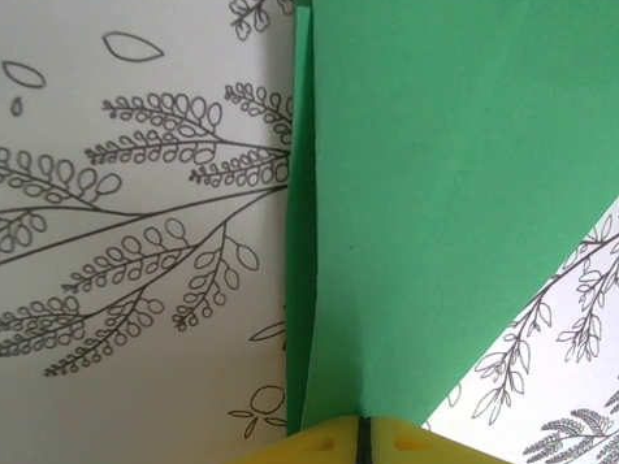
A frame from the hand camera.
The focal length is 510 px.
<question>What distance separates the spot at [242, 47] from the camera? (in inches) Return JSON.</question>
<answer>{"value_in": 2.9}</answer>
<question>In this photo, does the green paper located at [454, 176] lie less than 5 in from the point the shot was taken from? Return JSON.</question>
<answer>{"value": true}</answer>
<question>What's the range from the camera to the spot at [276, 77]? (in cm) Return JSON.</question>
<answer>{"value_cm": 7.6}</answer>
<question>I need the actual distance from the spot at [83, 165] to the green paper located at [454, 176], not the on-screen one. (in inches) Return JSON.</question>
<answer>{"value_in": 2.3}</answer>
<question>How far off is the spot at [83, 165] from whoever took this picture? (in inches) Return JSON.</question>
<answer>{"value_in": 2.8}</answer>
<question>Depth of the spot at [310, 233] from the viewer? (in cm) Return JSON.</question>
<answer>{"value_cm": 8.3}</answer>
